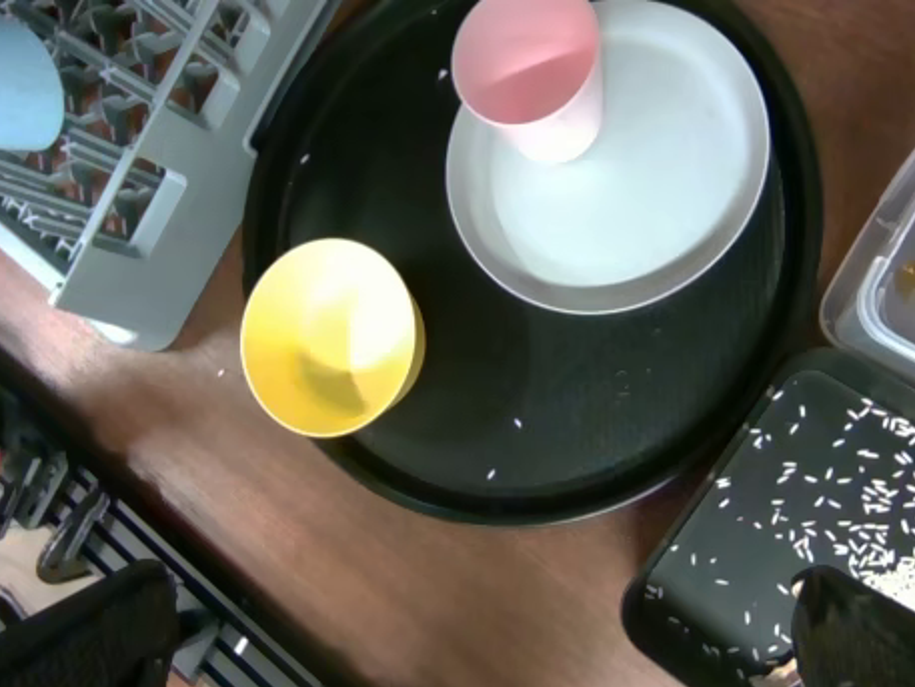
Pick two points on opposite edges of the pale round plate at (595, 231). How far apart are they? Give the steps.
Real size: about 18.7 cm
Edge pixels: (484, 267), (746, 62)
Size in pixels = sqrt((746 - 484)^2 + (267 - 62)^2) = 333 px
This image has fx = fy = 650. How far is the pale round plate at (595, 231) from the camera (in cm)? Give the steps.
Depth = focal length * real size / size in pixels = 650 * 18.7 / 333 = 36.5 cm
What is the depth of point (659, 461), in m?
0.374
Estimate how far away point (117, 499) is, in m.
0.473
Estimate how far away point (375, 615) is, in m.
0.428
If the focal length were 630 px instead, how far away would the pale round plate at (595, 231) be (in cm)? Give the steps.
Depth = focal length * real size / size in pixels = 630 * 18.7 / 333 = 35.4 cm
